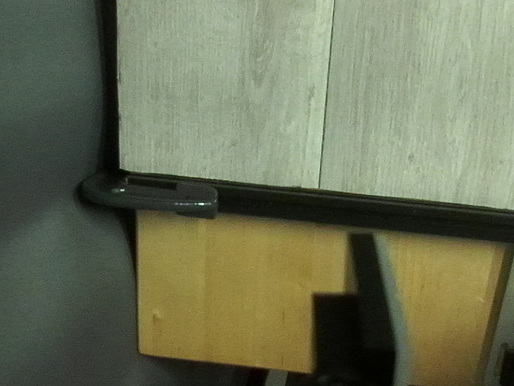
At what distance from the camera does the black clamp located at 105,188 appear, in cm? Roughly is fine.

roughly 53 centimetres

